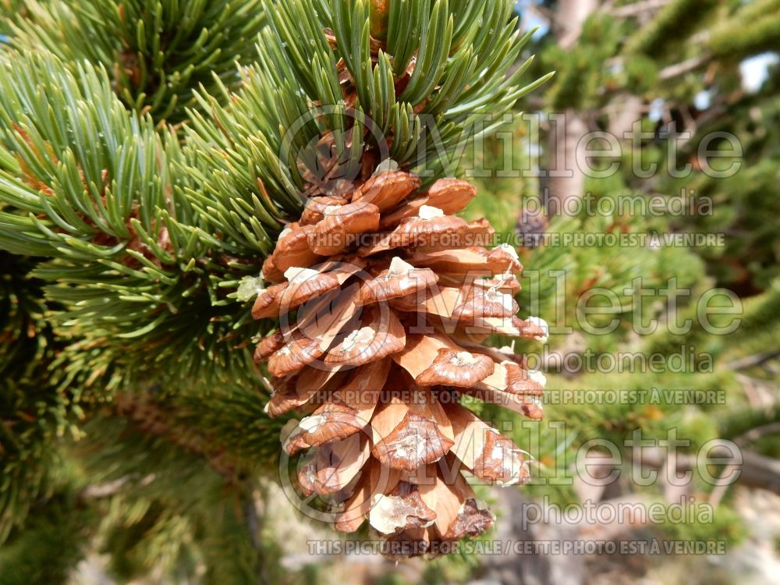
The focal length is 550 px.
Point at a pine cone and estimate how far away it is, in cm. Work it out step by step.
Pixel: (396, 358)
Opposite edges: (374, 177), (421, 551)
Size in pixels = √((421 - 374)² + (551 - 177)²) = 377 px
Actual size ≈ 8.0 cm
Distance from the camera = focal length · actual size / size in pixels = 550 · 8.0 / 377 = 11.7 cm
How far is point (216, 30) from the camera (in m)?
0.15
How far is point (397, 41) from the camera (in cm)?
10.7
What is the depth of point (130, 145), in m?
0.11
